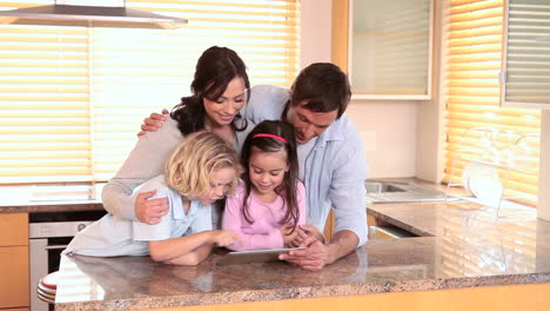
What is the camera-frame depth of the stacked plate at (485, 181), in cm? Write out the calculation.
Opposite edges: (463, 184), (502, 184)
Real size across the line of sight ≈ 18.8 cm
Apparent size = 502 - 463 = 39 px
Focal length ≈ 710 px
Distance = focal length * real size / apparent size = 710 * 18.8 / 39 = 342.3 cm
